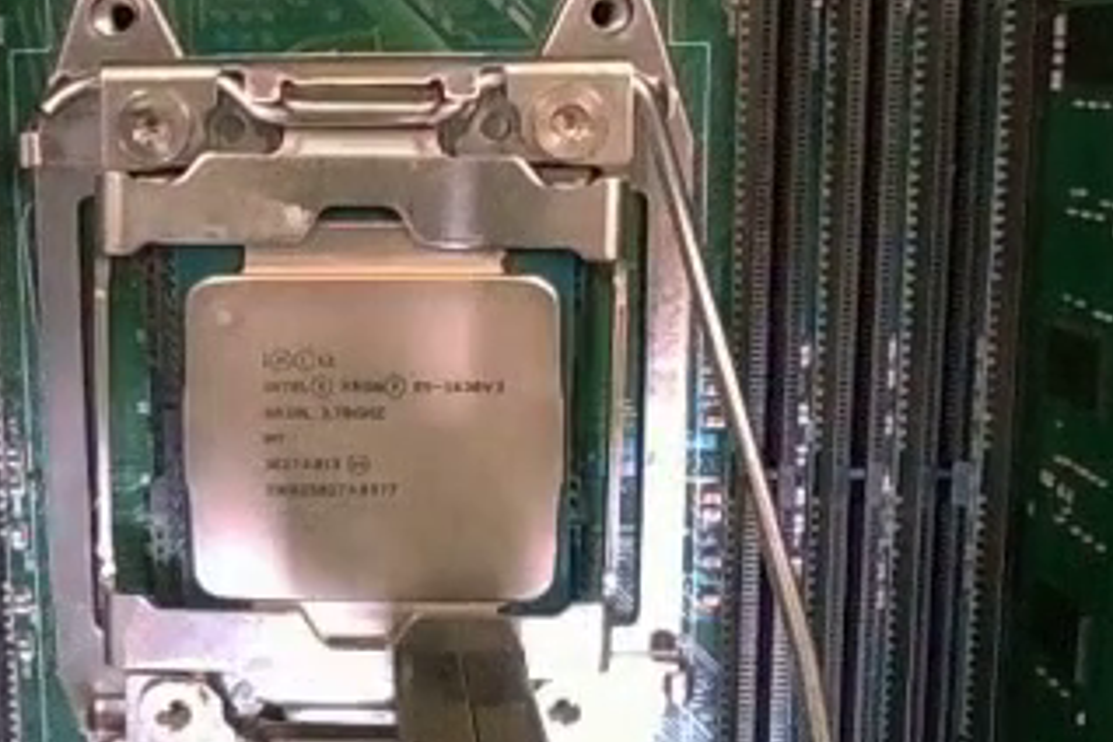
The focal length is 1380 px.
Which half of the picture (right or left) would you mask so that the cpu seen at <379, 435> disappears?
Answer:
left
If the photo is trimmed a little at a time from the top, which of the socket seen at <358, 117> or the thin retention lever seen at <761, 498> gets cut off first?
Answer:
the socket
A person stands opposite the camera, facing it. Is 'reach left from the thin retention lever seen at <761, 498>' the right advice for getting the socket seen at <358, 117>?
Answer:
no
Seen from the camera, does reaching the thin retention lever seen at <761, 498> from its left put the hand between the cpu seen at <379, 435> and the thin retention lever seen at <761, 498>?
Answer:
yes
